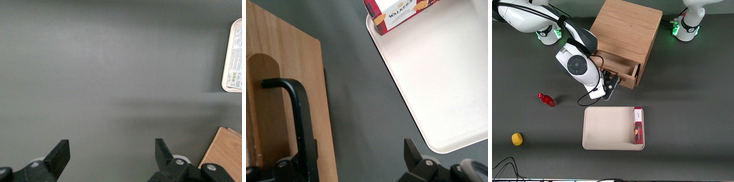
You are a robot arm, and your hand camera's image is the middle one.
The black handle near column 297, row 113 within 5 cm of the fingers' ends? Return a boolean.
False
